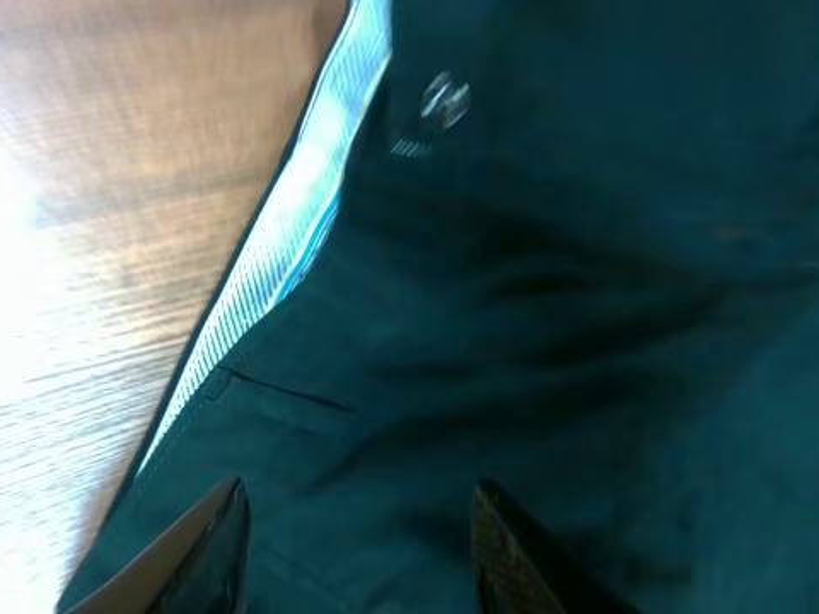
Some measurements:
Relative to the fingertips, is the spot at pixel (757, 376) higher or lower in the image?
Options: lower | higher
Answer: higher
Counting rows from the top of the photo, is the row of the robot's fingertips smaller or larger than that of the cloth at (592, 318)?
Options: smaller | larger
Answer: larger
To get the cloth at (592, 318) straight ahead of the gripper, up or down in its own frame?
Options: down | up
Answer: down
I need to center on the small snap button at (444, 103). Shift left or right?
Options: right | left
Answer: right
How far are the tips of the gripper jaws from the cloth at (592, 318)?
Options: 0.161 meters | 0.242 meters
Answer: 0.161 meters
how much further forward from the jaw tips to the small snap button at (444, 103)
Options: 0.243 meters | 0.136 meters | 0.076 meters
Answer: 0.136 meters
